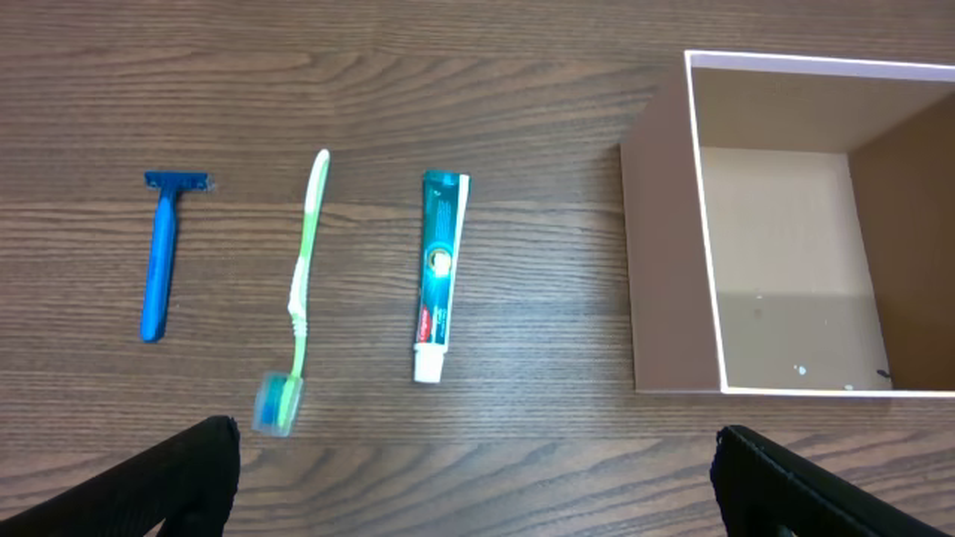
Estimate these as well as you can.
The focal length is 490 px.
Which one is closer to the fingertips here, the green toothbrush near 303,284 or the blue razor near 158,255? The green toothbrush.
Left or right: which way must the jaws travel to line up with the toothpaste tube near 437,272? Left.
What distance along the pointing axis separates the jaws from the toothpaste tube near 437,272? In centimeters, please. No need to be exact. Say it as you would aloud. Twenty-one centimetres.
